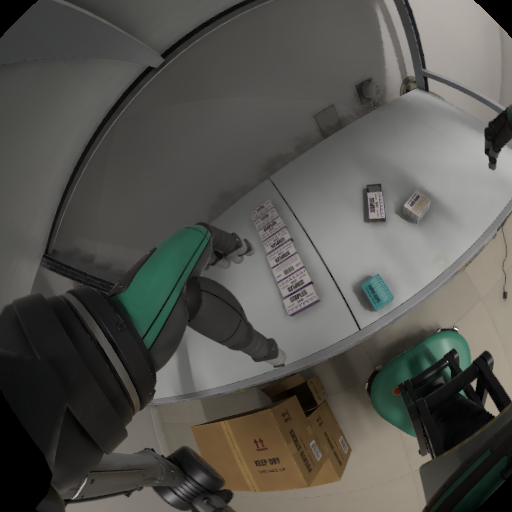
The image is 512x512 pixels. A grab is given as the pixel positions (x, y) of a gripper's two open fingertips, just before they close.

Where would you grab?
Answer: [[405, 201], [427, 217]]

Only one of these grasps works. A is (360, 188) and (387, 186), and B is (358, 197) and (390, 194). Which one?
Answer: B

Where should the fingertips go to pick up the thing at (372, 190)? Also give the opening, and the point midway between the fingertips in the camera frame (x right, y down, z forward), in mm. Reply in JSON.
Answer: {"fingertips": [[363, 203], [388, 202]], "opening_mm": 58, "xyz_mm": [261, -115, 377]}

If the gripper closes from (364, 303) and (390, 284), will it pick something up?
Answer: Yes

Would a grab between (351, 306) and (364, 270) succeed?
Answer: No

